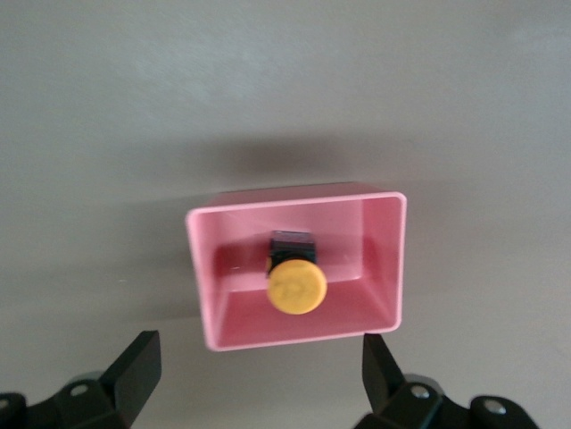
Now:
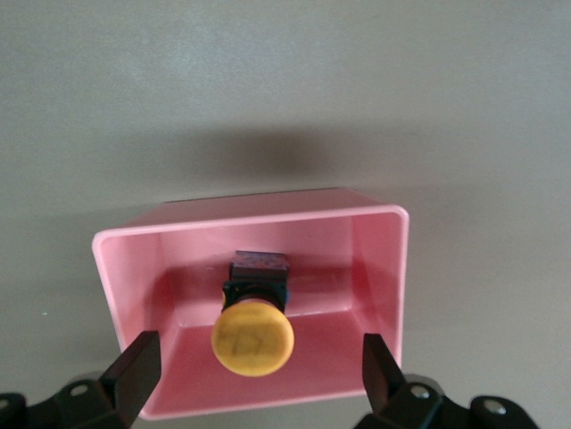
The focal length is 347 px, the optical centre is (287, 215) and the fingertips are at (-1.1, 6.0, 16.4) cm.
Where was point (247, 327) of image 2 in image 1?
[294, 276]
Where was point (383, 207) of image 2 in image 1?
[387, 193]
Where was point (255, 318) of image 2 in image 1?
[300, 269]
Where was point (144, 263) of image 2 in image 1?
[210, 237]
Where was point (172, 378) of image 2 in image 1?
[229, 324]
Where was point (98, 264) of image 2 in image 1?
[190, 232]
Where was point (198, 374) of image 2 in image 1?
[248, 321]
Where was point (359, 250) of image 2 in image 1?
[368, 229]
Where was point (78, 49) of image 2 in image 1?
[162, 78]
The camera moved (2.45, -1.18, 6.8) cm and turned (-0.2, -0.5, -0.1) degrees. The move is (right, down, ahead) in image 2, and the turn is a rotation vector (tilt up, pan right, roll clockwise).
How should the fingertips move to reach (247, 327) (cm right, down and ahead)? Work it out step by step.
In image 1: (294, 276)
Lens distortion: small
Without the rotation = (294, 276) rotated by (0.2, 0.5, 0.1) degrees = (297, 275)
Shift in y = 275 - 327 = -52 px
Pixels from centre = 275 - 215 = 60 px
Depth = (focal length * move down - pixels from centre * move ahead) / shift = (347 * (-1.18) - 60 * 6.8) / (-52) = (-409.46 - 408) / (-52) = -817.46 / (-52) = 15.7 cm
Right of the camera = (x - centre x) * depth / focal length = (247 - 287) * 15.7 / 347 = -1.8 cm
Down from the camera = (y - centre y) * depth / focal length = (327 - 215) * 15.7 / 347 = 5.1 cm
Offset = (right, down, depth) - fingertips = (-1.8, 5.1, 15.7) - (-1.1, 6.0, 16.4) = (-0.7, -0.9, -0.7) cm
Would the fingertips close on that exact spot? yes
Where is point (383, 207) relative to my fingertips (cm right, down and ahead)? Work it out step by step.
In image 1: (387, 193)
Lens distortion: small
Without the rotation = (387, 193) rotated by (0.2, 0.5, 0.1) degrees = (390, 192)
Shift in y = 192 - 207 = -15 px
Pixels from centre = 192 - 215 = -23 px
Depth = (focal length * move down - pixels from centre * move ahead) / shift = (347 * (-1.18) - (-23) * 6.8) / (-15) = (-409.46 - (-156.4)) / (-15) = -253.06 / (-15) = 16.9 cm
Right of the camera = (x - centre x) * depth / focal length = (383 - 287) * 16.9 / 347 = 4.7 cm
Down from the camera = (y - centre y) * depth / focal length = (207 - 215) * 16.9 / 347 = -0.4 cm
Offset = (right, down, depth) - fingertips = (4.7, -0.4, 16.9) - (-1.1, 6.0, 16.4) = (5.8, -6.4, 0.5) cm
Would the fingertips close on that exact spot? no
